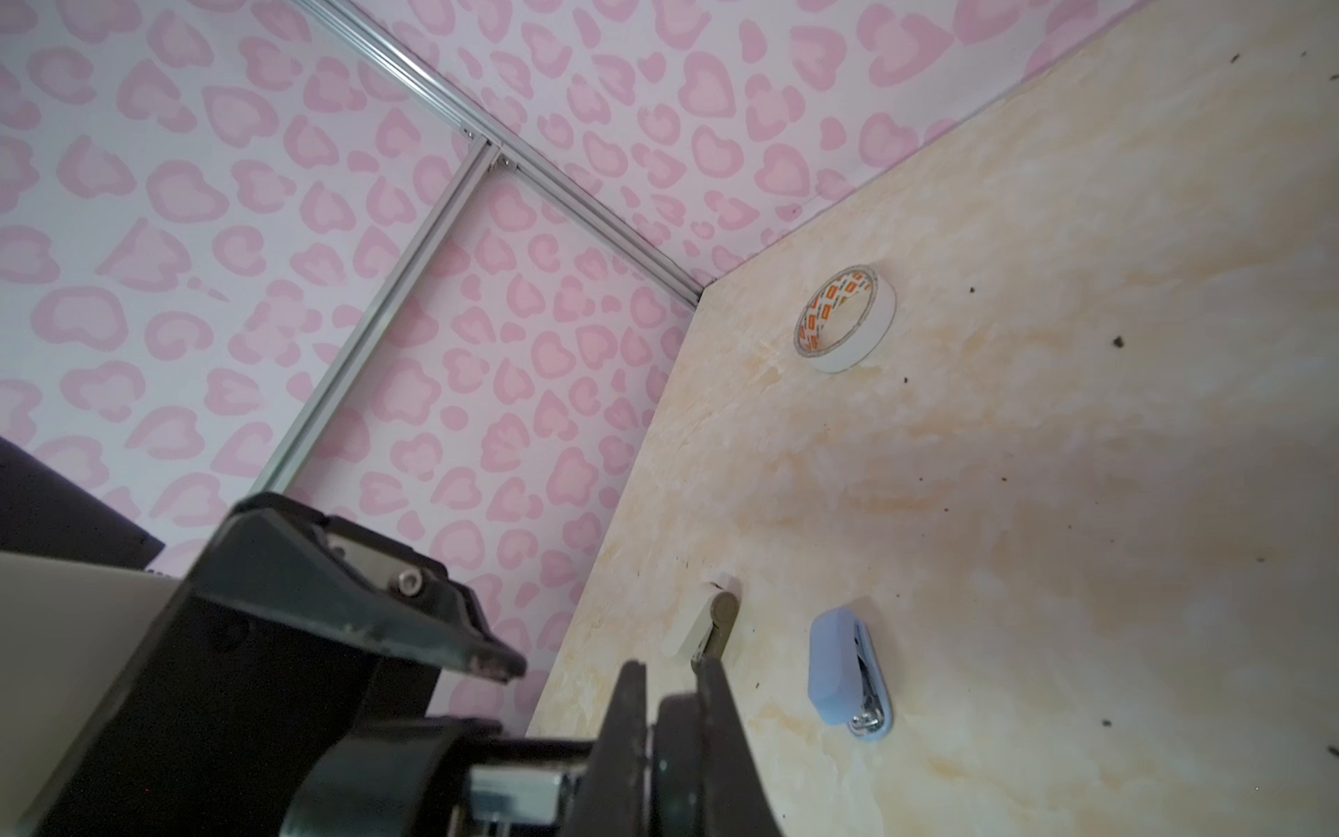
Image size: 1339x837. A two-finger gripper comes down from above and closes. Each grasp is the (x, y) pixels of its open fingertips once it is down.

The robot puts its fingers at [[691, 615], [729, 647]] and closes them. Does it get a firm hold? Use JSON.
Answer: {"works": true}

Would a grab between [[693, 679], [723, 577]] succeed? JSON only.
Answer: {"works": true}

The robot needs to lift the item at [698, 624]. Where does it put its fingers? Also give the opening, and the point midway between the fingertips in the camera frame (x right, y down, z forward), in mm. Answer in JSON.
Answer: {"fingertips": [[683, 665], [740, 587]], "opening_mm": 82, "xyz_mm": [37, 160, 385]}

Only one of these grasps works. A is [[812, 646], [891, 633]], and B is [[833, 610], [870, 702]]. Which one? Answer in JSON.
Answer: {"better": "A", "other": "finger_hits_object"}

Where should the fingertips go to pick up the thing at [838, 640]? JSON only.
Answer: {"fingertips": [[846, 757], [856, 592]]}

